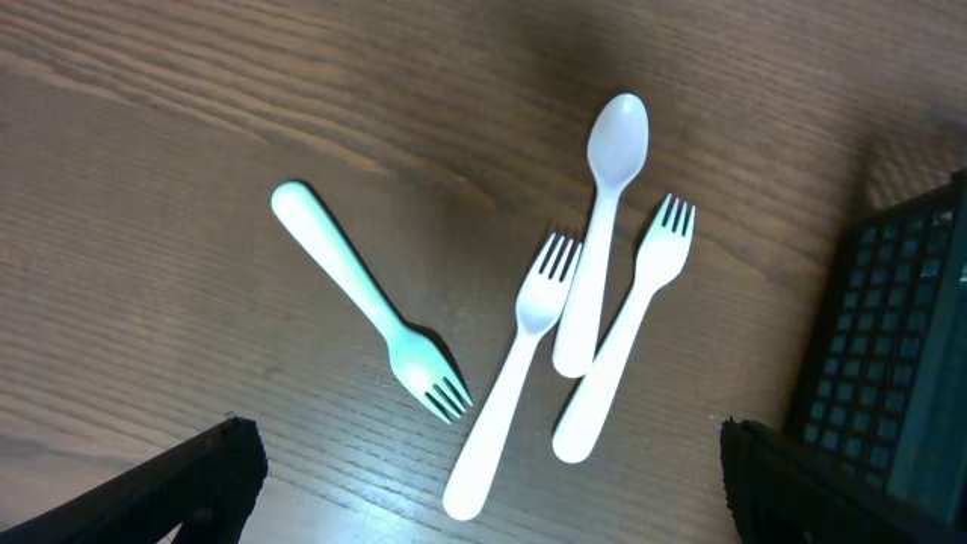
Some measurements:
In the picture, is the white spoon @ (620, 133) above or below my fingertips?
Above
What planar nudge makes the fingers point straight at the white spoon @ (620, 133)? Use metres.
Right 0.074 meters; up 0.022 meters
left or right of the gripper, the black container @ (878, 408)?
Right
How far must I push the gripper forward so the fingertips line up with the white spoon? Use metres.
0.207 meters
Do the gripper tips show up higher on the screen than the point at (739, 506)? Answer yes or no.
Yes
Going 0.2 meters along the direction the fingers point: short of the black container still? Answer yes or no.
No
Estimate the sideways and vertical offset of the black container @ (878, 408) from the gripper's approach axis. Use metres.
Right 0.173 meters; down 0.075 meters
